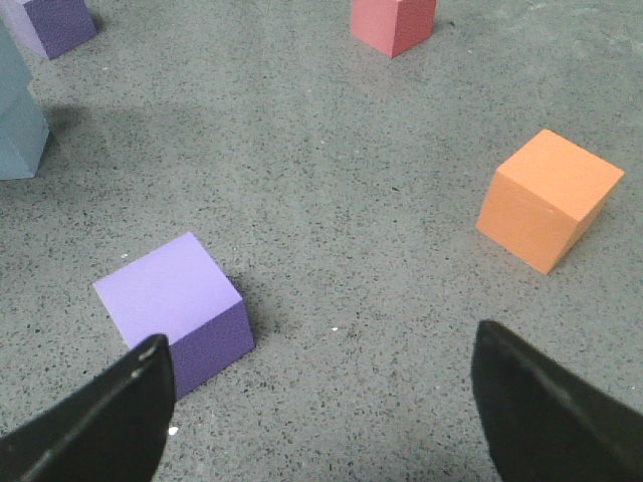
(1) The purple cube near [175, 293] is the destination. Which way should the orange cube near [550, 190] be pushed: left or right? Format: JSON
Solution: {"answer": "left"}
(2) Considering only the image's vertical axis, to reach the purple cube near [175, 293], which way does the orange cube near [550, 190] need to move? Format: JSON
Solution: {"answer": "down"}
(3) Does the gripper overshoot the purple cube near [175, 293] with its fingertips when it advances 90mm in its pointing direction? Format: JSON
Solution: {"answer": false}
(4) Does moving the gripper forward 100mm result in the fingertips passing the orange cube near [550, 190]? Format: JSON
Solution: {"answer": false}
